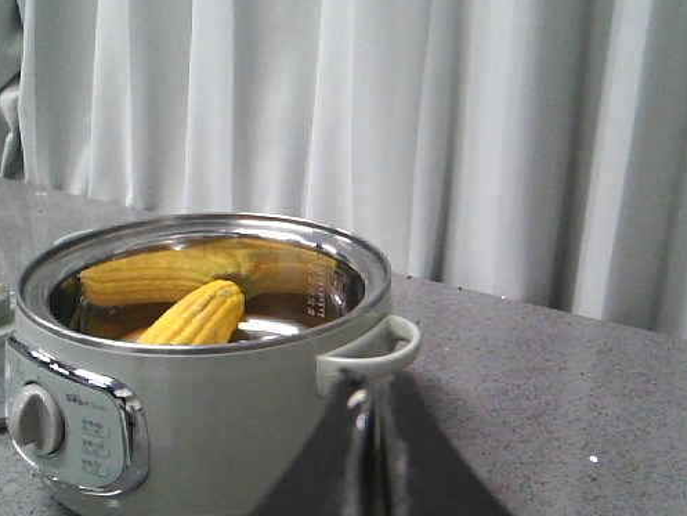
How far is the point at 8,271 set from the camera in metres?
0.776

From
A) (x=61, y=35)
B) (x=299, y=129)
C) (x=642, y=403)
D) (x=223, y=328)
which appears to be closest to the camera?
(x=223, y=328)

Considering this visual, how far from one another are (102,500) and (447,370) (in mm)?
313

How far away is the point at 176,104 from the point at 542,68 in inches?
19.28

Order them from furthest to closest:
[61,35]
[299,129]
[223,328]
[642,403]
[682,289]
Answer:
1. [61,35]
2. [299,129]
3. [682,289]
4. [642,403]
5. [223,328]

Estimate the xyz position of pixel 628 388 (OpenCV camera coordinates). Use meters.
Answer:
(0.244, 0.111, 0.577)

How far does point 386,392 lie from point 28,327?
329mm

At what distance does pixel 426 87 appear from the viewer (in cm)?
74.2

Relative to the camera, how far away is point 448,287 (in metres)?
0.772

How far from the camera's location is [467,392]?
0.565m

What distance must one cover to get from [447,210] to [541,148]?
134 mm

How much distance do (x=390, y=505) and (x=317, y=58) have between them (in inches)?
29.98

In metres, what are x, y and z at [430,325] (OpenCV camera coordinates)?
(0.088, 0.068, 0.680)

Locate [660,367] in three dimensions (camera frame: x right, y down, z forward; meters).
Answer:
(0.289, 0.100, 0.613)

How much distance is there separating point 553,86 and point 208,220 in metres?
0.374

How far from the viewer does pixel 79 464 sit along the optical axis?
0.373m

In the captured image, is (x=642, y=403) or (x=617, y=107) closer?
(x=642, y=403)

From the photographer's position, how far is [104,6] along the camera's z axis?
912 millimetres

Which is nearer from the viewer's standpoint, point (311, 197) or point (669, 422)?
point (669, 422)

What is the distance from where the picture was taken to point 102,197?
3.358 ft

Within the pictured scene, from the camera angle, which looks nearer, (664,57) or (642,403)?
(642,403)

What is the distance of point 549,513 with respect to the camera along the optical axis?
17.04 inches

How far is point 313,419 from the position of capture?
1.232 ft
